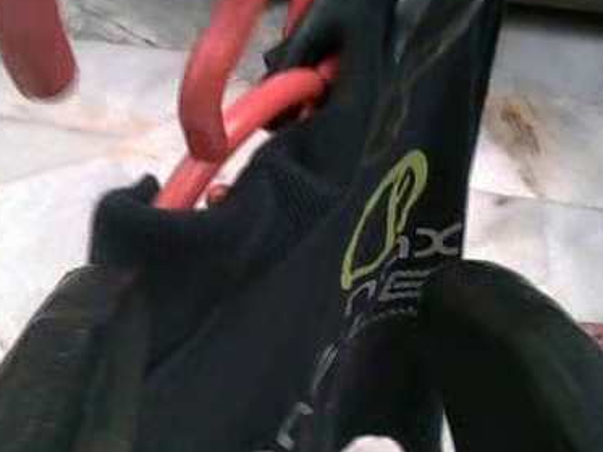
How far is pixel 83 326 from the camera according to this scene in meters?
0.07

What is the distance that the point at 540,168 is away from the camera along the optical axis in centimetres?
125.2

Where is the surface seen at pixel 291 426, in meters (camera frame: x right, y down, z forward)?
(-0.004, 0.081, 0.258)

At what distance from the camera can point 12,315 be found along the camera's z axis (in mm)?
910

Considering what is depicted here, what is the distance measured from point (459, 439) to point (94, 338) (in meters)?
0.05

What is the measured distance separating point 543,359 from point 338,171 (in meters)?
0.07

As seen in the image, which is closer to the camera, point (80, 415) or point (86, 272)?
point (80, 415)

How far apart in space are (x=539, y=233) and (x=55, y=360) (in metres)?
1.17

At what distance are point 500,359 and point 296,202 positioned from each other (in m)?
0.06

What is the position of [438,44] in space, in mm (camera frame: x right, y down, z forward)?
(35, -46, 173)

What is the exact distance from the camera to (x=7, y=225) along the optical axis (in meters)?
1.00

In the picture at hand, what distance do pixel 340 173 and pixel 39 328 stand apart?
79 mm

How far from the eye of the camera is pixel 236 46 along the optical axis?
4.14 inches

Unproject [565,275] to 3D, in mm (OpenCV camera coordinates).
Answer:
(430, 83, 1102)

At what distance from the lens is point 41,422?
5.7 centimetres

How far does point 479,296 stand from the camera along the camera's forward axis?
0.293ft

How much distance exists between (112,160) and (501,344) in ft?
3.57

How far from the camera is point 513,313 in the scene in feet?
0.27

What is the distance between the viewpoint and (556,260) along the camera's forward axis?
1.12 m
